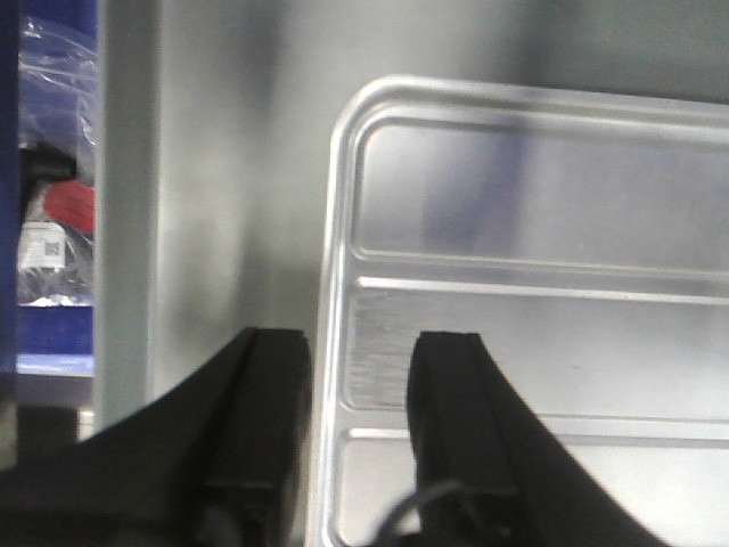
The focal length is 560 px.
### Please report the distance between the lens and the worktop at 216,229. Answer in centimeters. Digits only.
16.5

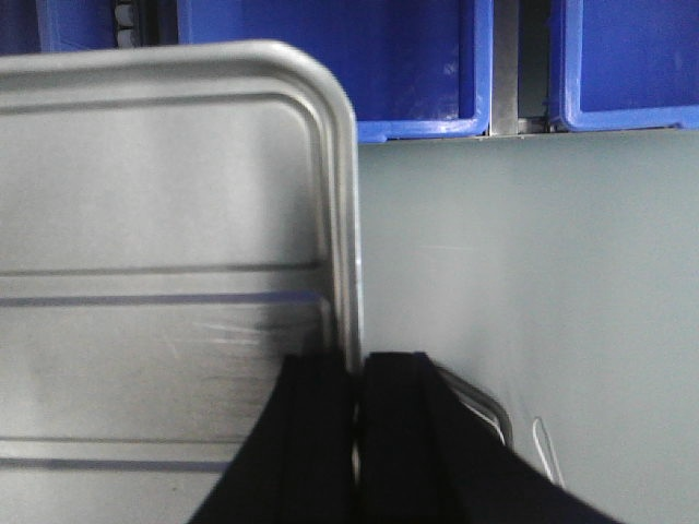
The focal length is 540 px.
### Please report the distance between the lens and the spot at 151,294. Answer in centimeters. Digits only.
13.1

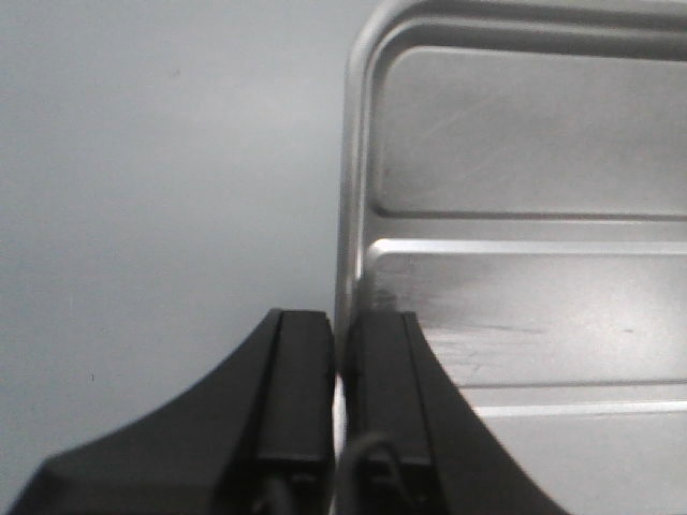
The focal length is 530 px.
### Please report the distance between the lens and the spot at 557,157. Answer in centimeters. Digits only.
13.9

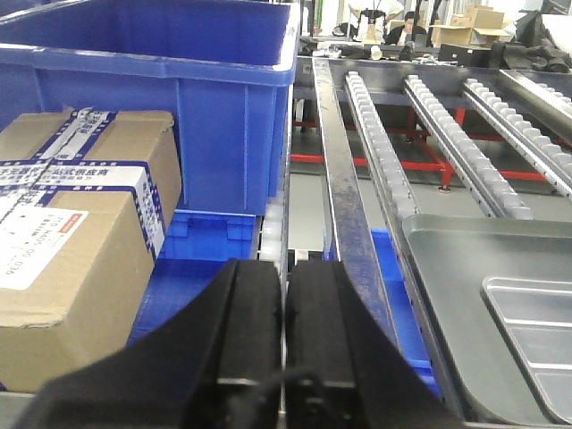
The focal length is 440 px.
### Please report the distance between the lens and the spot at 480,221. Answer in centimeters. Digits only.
50.4

